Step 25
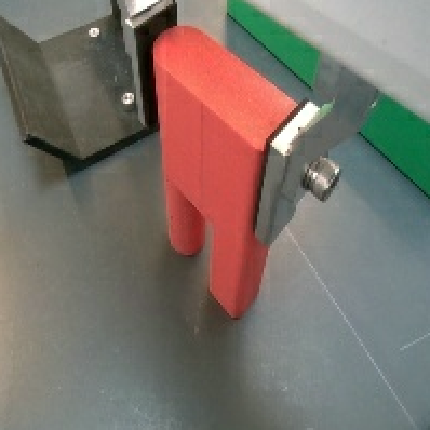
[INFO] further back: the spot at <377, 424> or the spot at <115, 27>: The spot at <115, 27>
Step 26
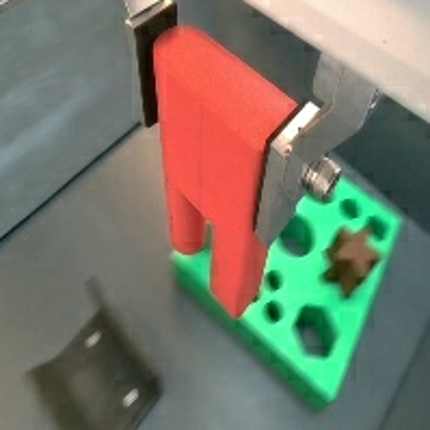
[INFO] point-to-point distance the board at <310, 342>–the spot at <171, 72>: 38.7 centimetres
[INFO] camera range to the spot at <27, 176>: 49.5 centimetres
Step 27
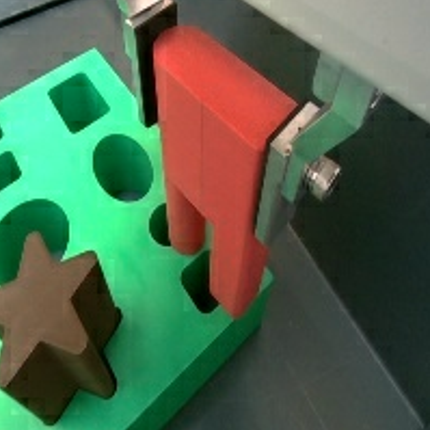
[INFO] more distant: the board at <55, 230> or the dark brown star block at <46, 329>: The board
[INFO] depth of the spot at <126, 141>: 25.7 centimetres
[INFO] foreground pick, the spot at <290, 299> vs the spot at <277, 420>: The spot at <277, 420>
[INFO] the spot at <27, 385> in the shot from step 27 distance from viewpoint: 13.2 centimetres
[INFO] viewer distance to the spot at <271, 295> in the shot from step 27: 25.1 centimetres
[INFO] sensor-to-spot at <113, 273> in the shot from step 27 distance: 20.0 centimetres
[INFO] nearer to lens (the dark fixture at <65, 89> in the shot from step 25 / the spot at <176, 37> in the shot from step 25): The spot at <176, 37> in the shot from step 25
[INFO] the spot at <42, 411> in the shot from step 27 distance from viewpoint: 14.8 centimetres
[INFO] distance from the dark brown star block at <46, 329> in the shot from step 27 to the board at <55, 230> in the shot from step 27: 12.7 centimetres
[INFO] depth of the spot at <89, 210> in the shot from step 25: 21.9 centimetres
